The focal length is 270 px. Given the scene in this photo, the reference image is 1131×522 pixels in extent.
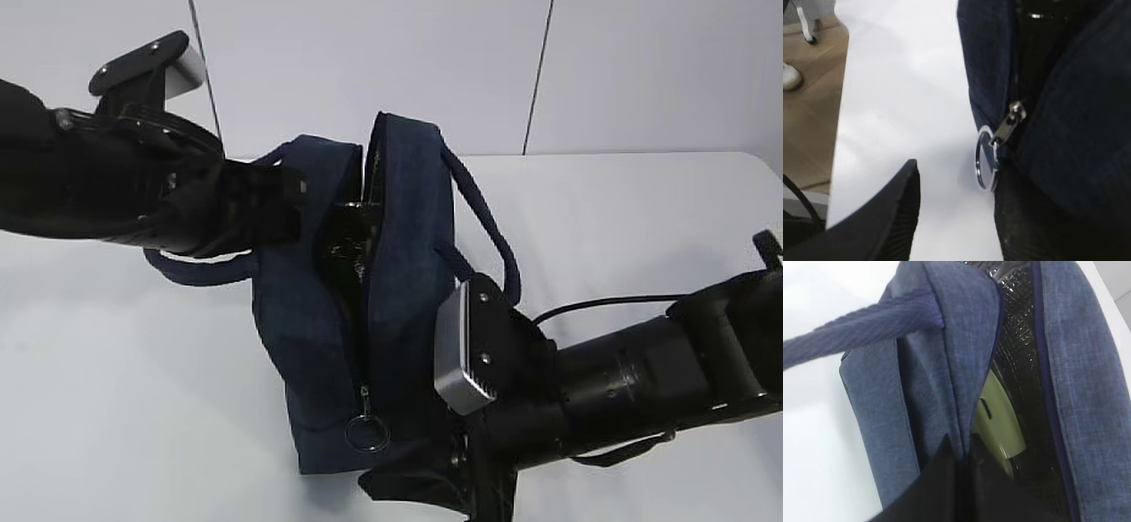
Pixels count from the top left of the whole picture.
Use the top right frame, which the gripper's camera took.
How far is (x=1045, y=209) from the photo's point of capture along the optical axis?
0.08 m

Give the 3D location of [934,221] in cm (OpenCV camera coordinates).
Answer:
(-1.6, 7.0, 18.3)

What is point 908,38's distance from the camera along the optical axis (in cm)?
30.3

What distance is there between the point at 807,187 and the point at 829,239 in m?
1.20

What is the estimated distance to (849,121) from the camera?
241 millimetres

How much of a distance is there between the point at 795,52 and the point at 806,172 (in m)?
0.87

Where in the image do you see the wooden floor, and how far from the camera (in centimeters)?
[810, 108], 133.5 centimeters

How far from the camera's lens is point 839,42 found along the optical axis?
1630 mm

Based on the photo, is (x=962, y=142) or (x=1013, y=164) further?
(x=962, y=142)

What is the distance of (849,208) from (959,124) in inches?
4.12

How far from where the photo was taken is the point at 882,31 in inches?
12.38

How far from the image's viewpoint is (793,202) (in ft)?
1.78

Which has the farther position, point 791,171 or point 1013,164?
point 791,171

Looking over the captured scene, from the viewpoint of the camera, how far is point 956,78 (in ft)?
0.85

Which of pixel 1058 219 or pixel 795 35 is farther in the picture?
pixel 795 35

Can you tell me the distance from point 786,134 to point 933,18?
122.4 centimetres

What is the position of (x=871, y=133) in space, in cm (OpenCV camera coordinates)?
(-7.5, 1.1, 23.2)

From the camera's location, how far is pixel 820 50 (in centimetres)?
160.4
